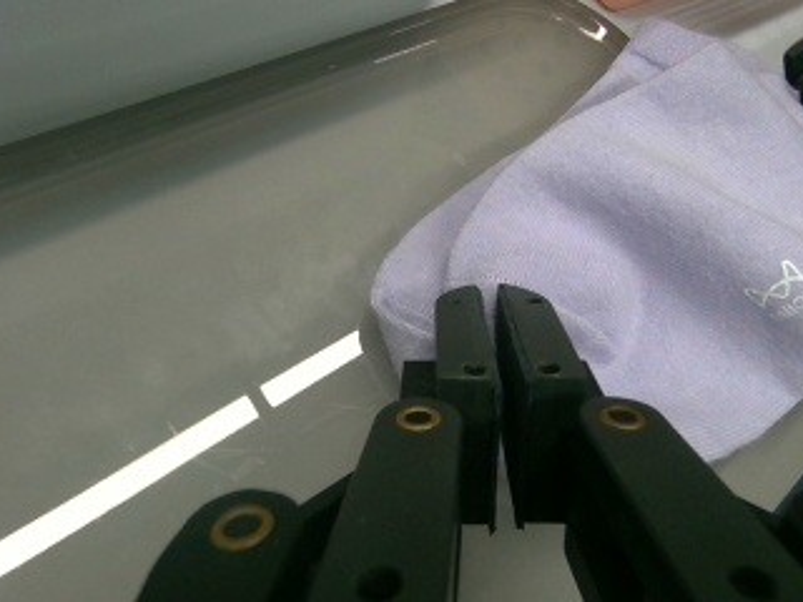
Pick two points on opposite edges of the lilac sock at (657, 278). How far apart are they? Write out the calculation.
Actual span ≈ 7.8 cm
Edges: (538, 141), (779, 417)
Span in pixels = √((779 - 538)² + (417 - 141)²) = 366 px
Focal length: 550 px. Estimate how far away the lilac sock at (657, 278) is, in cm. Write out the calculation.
Depth = focal length × actual span / span in pixels = 550 × 7.8 / 366 = 11.7 cm
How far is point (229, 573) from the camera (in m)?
0.050
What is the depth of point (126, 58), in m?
0.121
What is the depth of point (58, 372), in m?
0.107
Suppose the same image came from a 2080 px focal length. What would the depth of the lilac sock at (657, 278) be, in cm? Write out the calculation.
Depth = focal length × actual span / span in pixels = 2080 × 7.8 / 366 = 44.3 cm
